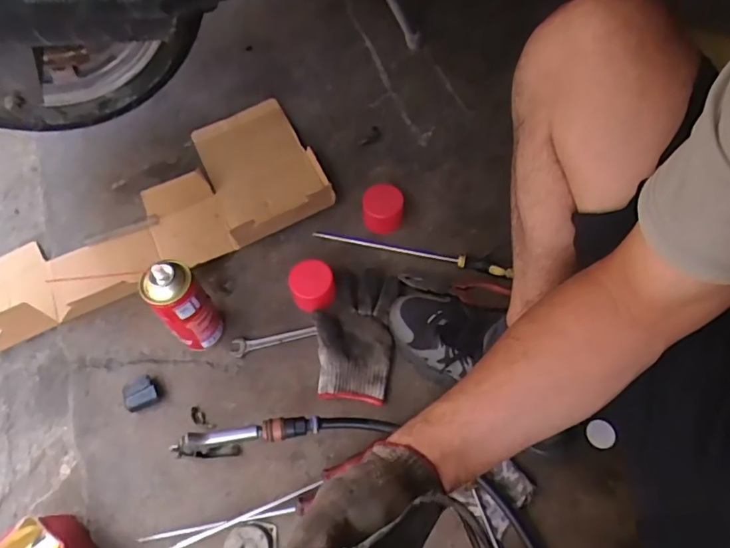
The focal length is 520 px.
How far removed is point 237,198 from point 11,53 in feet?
1.24

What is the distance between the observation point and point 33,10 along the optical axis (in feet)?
1.74

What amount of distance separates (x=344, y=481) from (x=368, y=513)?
0.03m

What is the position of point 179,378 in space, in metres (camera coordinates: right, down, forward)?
(-0.270, 0.152, 0.761)

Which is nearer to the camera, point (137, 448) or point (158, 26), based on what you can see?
point (158, 26)

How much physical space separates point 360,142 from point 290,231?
23.4 centimetres

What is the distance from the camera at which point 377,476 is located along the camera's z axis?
366mm

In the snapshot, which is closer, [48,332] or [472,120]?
[48,332]

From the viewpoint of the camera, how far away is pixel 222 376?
759mm

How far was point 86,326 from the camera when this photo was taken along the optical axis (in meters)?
0.80

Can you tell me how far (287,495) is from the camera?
66.5cm

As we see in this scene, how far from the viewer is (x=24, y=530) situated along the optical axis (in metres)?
0.64

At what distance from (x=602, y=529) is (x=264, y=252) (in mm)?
621

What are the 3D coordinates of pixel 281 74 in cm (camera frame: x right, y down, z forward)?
(-17.9, -43.0, 112.5)

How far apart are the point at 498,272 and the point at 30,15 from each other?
0.67m

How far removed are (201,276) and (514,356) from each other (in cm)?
57.0

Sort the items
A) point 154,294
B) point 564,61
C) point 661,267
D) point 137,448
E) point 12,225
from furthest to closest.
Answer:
point 12,225 → point 137,448 → point 154,294 → point 564,61 → point 661,267

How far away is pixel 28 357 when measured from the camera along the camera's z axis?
807 millimetres

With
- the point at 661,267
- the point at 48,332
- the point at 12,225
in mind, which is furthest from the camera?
the point at 12,225

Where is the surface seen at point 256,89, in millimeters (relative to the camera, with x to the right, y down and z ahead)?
(-231, -392, 1113)

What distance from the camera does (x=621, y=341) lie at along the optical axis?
0.40 metres

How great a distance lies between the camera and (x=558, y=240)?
19.71 inches

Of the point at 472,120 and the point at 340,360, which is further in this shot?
the point at 472,120
